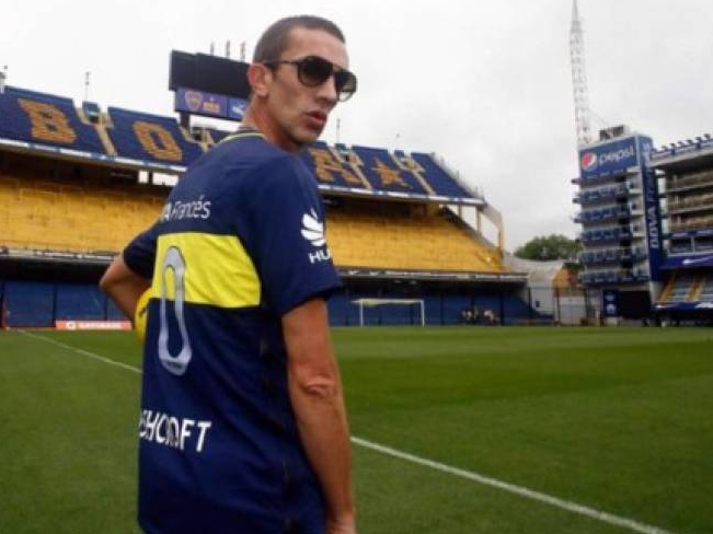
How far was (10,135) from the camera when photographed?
36571 millimetres

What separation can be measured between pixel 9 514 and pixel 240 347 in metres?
3.43

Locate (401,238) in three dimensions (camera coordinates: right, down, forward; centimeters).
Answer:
(401, -260, 5265)

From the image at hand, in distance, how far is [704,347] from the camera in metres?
19.0

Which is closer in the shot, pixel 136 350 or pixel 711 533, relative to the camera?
pixel 711 533

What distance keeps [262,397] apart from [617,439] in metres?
5.74

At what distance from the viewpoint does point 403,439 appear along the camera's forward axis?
6.08 metres

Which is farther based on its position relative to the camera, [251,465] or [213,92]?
[213,92]

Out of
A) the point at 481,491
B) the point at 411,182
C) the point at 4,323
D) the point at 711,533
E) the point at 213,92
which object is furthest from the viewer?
the point at 411,182

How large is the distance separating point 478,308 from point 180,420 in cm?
5298

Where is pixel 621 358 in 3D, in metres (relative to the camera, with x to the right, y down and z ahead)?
(6.86, 2.37, 15.27)

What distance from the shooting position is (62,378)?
1031 centimetres

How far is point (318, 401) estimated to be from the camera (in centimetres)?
130

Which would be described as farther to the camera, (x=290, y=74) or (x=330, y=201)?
(x=330, y=201)

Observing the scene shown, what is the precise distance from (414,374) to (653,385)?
4.24 metres

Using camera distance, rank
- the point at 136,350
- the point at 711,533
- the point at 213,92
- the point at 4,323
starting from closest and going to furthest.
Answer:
the point at 711,533, the point at 136,350, the point at 4,323, the point at 213,92

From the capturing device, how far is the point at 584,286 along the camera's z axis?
6274cm

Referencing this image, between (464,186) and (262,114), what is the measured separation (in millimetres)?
57995

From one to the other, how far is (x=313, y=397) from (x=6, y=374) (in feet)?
37.4

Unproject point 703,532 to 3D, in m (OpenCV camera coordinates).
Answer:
(2.13, 1.63, 3.61)

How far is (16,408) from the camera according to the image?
24.0ft

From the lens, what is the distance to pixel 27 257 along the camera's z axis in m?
33.8

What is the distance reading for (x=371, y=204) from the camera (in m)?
54.9
